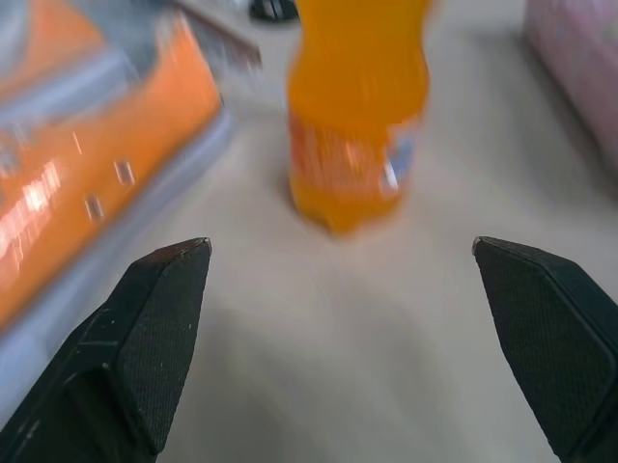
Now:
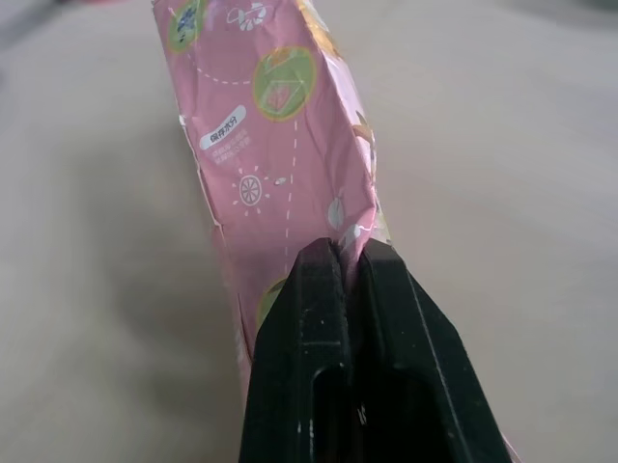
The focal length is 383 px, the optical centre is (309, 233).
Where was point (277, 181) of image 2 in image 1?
out of view
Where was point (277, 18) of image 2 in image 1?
out of view
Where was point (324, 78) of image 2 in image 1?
out of view
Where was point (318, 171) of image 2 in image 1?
out of view
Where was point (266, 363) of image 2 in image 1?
on the gripper
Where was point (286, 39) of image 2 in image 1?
out of view
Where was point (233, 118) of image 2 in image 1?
out of view
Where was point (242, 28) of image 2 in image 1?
out of view
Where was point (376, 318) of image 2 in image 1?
on the gripper
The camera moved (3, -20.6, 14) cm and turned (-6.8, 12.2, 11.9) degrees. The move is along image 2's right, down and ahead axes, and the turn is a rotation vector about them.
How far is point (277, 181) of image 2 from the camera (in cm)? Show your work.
In image 1: out of view, so can't triangulate
Depth by eye ≈ 11.9 cm
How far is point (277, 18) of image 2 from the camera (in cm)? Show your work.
In image 1: out of view, so can't triangulate
Depth by eye ≈ 12.6 cm
